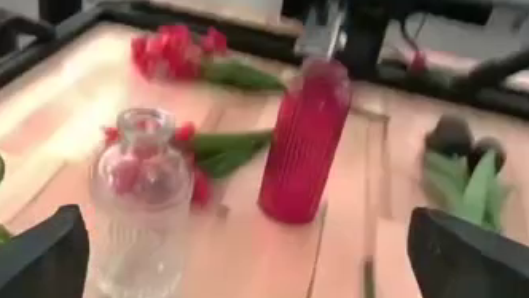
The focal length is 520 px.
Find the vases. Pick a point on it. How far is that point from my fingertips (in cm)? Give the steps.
Where the fingertips would meet: at (253, 229), depth ≈ 11.0 cm
Vases: at (305, 142), depth ≈ 39.5 cm
Ahead = object depth − fingertip depth = 39.5 − 11.0 = 28.5 cm
Right of the fingertips ≈ 6.6 cm
Down from the fingertips ≈ -1.6 cm
Distance = √(ahead² + right² + down²) = √(28.5² + 6.6² + (-1.6)²) = 29.3 cm
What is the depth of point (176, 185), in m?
0.320
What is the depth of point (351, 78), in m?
0.689
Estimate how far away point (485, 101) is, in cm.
65.1
